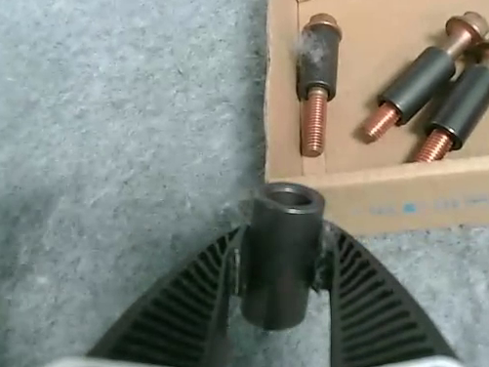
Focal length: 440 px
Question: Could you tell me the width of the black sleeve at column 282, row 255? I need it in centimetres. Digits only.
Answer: 2.2

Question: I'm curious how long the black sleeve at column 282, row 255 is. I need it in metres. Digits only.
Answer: 0.040

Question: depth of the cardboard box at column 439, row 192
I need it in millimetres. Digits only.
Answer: 141

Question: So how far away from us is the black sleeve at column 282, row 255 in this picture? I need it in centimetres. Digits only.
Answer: 11.4

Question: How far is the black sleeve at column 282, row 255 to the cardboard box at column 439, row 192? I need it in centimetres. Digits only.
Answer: 5.7

